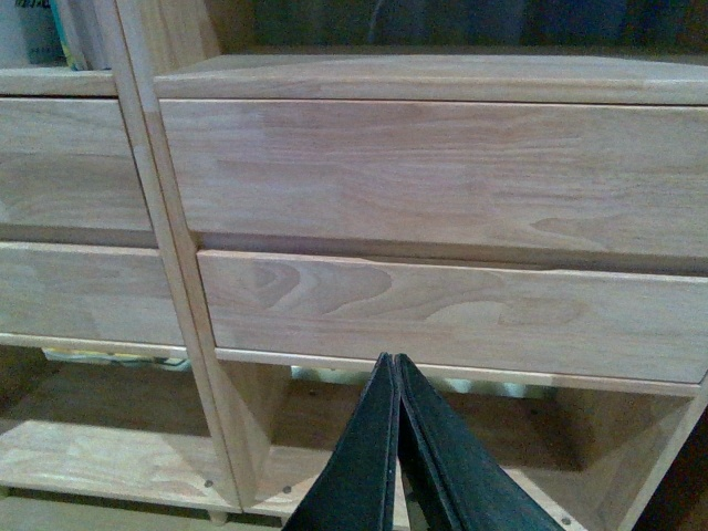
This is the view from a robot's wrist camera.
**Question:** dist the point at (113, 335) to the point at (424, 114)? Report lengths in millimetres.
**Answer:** about 446 millimetres

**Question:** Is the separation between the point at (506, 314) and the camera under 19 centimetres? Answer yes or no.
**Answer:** no

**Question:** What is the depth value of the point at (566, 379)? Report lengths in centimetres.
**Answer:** about 48.8 centimetres

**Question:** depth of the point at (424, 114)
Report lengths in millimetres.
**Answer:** about 352 millimetres

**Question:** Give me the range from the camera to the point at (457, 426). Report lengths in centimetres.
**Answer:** about 7.5 centimetres

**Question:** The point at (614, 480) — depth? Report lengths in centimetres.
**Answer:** about 62.5 centimetres

